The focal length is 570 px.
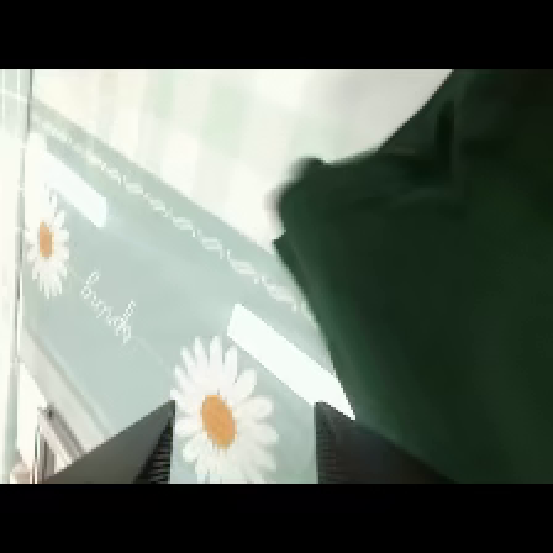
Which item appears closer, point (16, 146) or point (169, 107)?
point (169, 107)

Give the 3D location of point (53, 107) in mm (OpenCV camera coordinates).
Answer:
(-191, -204, 579)

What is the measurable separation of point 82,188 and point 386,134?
1.185 ft

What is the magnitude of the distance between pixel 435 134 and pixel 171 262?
0.237 metres

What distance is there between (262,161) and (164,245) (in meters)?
0.133

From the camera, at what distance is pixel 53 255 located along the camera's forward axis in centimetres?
63.5

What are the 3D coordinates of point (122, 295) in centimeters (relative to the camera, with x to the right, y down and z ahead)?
(-10.6, -1.1, 50.7)

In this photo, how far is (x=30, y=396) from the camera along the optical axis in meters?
0.774

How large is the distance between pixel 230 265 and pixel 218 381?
8.5 centimetres

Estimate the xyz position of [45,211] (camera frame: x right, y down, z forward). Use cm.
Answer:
(-21.9, -10.8, 63.7)

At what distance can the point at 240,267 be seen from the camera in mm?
362

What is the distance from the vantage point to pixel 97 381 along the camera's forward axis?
0.578 metres

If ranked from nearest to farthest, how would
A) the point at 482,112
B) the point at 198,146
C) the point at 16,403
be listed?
the point at 482,112 → the point at 198,146 → the point at 16,403

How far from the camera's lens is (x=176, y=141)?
1.328 feet

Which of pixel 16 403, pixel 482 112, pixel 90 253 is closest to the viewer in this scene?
pixel 482 112

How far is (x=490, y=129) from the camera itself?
220 mm

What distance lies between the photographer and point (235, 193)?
1.169ft

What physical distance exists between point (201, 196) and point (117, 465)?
275 mm

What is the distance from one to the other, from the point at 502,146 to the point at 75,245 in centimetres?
45.1

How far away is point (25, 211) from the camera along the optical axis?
69.1 centimetres

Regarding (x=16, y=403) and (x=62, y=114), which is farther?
(x=16, y=403)

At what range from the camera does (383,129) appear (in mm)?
261

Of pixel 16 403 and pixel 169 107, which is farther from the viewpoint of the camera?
pixel 16 403
